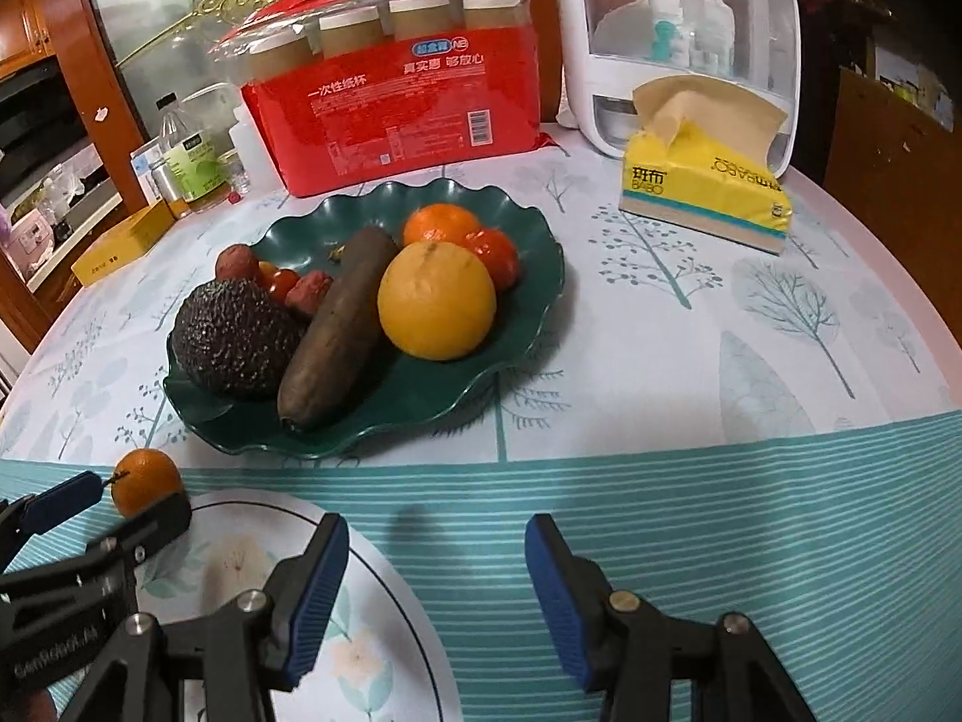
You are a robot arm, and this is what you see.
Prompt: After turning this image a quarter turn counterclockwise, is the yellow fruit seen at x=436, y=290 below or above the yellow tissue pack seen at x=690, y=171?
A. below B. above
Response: A

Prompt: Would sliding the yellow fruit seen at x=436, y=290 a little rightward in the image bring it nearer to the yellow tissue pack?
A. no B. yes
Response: B

